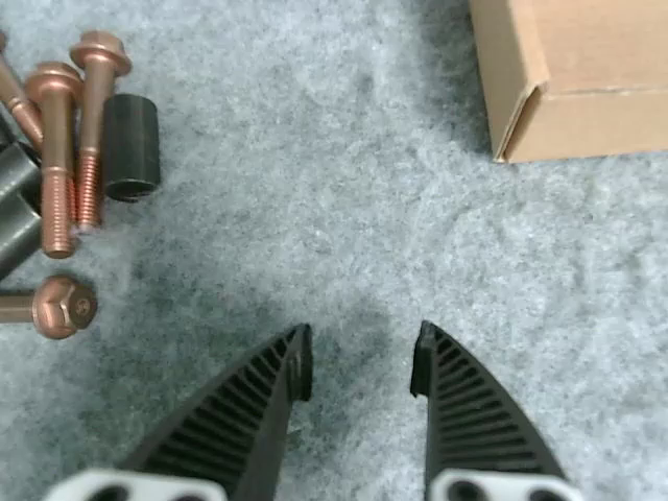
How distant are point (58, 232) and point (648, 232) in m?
0.184

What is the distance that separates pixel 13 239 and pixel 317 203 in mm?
98

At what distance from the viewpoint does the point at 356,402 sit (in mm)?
141

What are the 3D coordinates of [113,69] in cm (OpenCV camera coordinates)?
(-8.5, -6.6, 17.3)

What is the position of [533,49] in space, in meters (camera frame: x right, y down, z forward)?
(0.048, -0.051, 0.121)

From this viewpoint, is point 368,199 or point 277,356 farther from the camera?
point 368,199

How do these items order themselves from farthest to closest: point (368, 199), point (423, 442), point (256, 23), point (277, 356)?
point (256, 23), point (368, 199), point (423, 442), point (277, 356)

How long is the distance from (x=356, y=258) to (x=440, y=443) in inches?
2.97

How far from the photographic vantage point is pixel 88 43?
16.7cm

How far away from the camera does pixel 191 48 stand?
181 mm

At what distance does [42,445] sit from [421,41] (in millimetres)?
185

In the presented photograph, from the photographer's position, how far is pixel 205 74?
6.96 inches

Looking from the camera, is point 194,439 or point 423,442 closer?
point 194,439

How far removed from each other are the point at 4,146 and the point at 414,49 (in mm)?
148

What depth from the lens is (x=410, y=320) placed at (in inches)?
5.74

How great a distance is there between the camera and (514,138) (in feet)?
0.459

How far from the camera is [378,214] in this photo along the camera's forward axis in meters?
0.156

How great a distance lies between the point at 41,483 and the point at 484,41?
0.195 m

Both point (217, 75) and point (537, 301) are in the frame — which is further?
point (217, 75)

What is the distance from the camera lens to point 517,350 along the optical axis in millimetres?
141

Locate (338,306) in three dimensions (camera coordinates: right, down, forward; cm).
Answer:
(-0.2, 1.8, 14.9)

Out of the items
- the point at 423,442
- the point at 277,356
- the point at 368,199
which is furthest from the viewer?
the point at 368,199

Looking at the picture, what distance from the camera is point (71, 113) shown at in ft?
0.551
